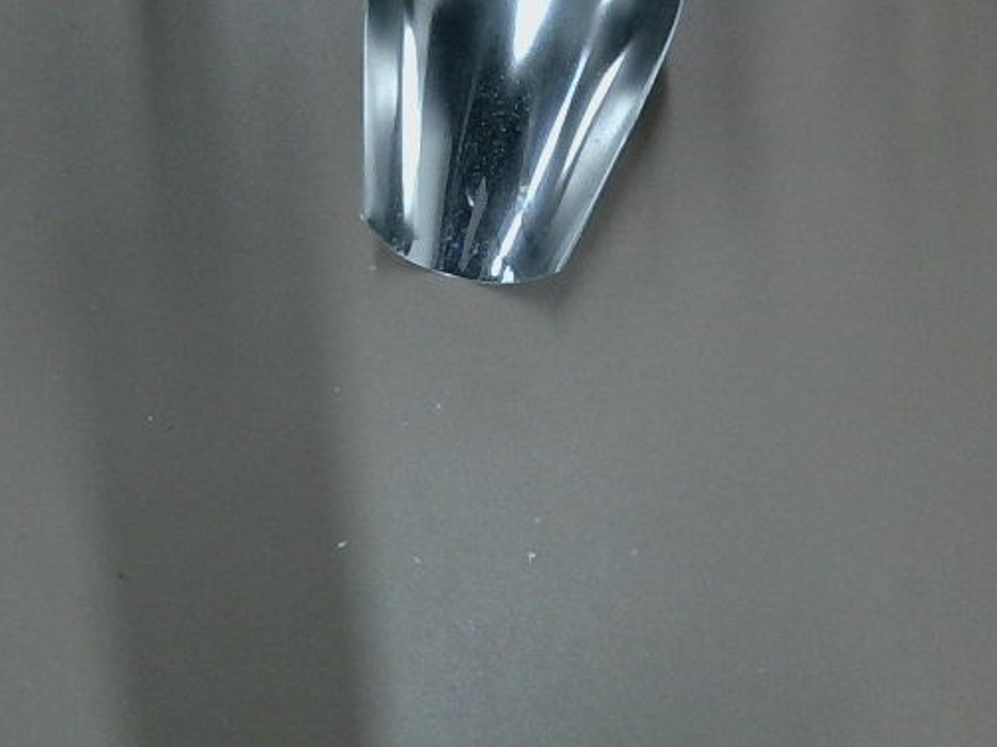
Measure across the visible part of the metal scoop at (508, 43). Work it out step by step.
Real size ~ 9.3 cm
Opposite edges: (367, 26), (658, 63)
Size in the image = sqrt((658 - 367)**2 + (63 - 26)**2) = 293 px
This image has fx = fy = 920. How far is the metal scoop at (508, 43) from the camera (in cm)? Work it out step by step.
Depth = focal length * real size / size in the image = 920 * 9.3 / 293 = 29.2 cm
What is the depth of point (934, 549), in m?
0.33
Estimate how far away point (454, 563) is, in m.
0.33
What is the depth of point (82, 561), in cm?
32.4
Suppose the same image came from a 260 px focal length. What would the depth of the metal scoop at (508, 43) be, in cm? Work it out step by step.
Depth = focal length * real size / size in the image = 260 * 9.3 / 293 = 8.3 cm
